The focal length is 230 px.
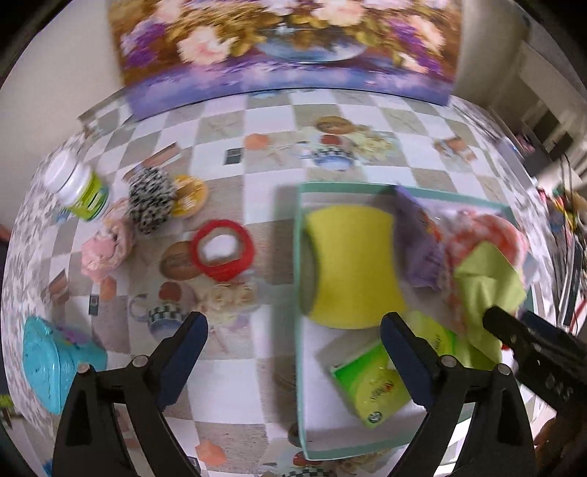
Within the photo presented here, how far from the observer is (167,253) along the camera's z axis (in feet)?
0.661

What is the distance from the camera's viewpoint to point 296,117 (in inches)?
10.31

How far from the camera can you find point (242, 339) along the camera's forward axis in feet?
0.581

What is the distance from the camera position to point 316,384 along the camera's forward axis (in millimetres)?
162

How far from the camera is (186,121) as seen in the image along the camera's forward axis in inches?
10.54

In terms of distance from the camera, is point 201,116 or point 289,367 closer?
point 289,367

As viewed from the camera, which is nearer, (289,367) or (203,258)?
(289,367)

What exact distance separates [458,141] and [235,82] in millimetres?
369

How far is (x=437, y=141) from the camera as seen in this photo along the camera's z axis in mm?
258

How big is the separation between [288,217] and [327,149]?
0.101m

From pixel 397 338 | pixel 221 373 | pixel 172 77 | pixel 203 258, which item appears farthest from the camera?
pixel 172 77

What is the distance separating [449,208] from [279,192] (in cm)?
19.8

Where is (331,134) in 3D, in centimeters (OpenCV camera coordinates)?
(4.8, -14.7, 25.1)

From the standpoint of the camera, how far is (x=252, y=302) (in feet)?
0.615

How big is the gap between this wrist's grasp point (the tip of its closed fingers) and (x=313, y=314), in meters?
0.030

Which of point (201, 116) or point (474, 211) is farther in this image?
point (201, 116)

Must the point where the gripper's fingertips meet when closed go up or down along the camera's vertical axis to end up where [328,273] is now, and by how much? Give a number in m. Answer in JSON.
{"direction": "up", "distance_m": 0.020}

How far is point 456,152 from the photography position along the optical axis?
25.4 cm

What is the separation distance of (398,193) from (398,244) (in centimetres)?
4.6

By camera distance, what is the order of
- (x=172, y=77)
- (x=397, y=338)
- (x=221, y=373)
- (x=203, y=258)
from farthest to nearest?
(x=172, y=77) > (x=203, y=258) > (x=221, y=373) > (x=397, y=338)

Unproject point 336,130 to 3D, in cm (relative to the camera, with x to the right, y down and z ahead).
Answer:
(5.6, -15.6, 25.4)

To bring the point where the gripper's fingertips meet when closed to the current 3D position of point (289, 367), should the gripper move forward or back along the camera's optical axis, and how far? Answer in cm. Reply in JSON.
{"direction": "forward", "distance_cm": 3.9}

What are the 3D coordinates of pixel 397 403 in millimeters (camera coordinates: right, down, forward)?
(82, 119, 134)

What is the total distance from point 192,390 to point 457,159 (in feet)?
1.434

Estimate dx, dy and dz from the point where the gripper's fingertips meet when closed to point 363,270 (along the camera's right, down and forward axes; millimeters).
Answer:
(53, -21, 31)

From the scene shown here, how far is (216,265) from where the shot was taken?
19.9 cm

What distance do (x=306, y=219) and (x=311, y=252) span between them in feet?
0.101
